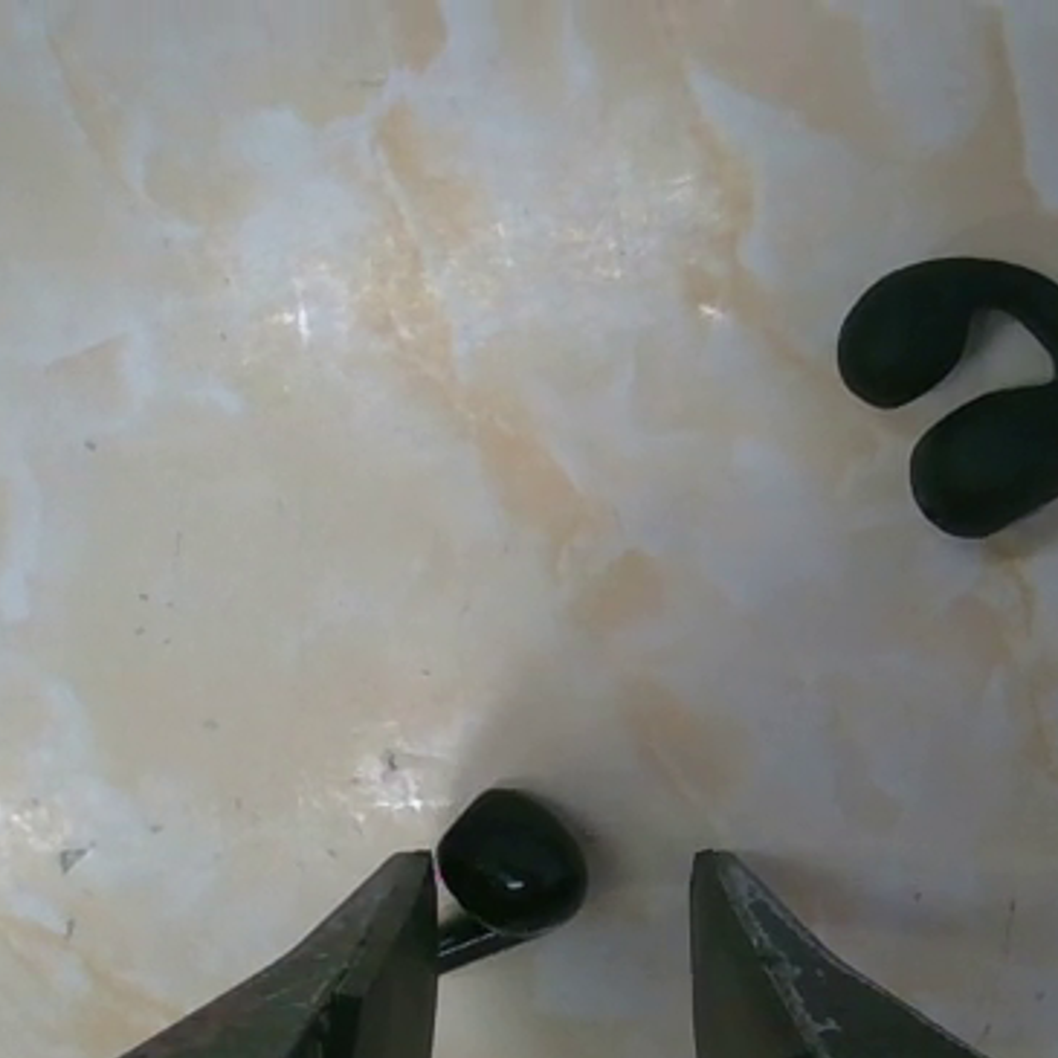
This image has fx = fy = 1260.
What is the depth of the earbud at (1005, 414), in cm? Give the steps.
Real size: about 2.6 cm
Edges: (916, 265), (1054, 496)
Size in pixels = sqrt((1054 - 916)^2 + (496 - 265)^2) = 269 px
Depth = focal length * real size / size in pixels = 1260 * 2.6 / 269 = 12.2 cm
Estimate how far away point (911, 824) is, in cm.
14.4
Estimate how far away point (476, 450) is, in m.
0.14
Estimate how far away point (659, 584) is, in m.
0.14
